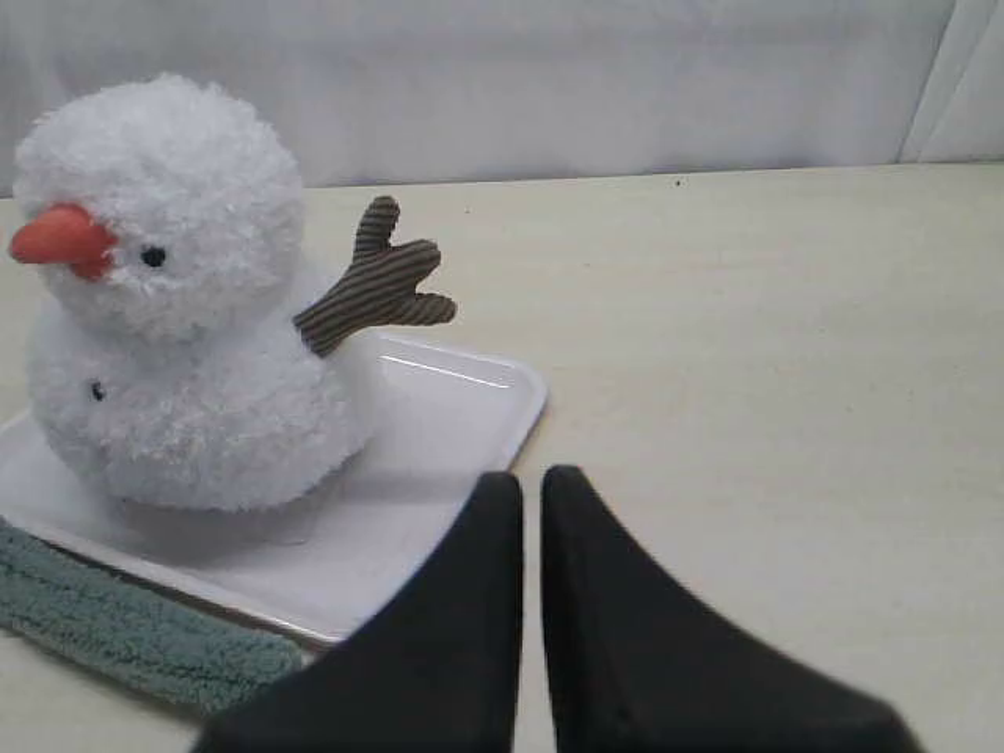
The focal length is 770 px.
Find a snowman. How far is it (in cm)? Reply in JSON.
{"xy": [174, 300], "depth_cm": 27.2}
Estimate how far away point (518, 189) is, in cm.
68.0
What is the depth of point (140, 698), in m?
0.293
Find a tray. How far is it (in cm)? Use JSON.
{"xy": [457, 408], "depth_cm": 42.8}
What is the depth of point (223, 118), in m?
0.277
